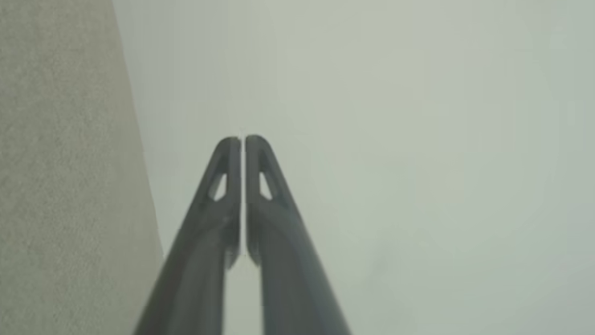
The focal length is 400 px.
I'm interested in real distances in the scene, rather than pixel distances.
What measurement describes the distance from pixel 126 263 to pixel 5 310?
0.174 m

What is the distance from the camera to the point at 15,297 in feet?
0.654

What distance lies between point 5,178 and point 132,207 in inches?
7.69

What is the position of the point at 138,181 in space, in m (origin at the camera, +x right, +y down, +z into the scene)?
(-0.163, 0.015, 0.391)

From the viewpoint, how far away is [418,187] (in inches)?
27.45

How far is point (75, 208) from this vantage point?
25.5 centimetres

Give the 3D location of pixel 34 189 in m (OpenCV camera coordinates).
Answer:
(-0.147, 0.014, 0.207)

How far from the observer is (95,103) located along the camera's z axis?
0.275m

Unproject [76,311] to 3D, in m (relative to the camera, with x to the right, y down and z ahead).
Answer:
(-0.152, 0.100, 0.266)

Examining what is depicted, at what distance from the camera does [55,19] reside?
0.213 m

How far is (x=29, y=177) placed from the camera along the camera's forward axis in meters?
0.201

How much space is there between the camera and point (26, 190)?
0.199m

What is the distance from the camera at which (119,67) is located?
317mm

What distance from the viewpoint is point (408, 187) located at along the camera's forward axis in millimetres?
695
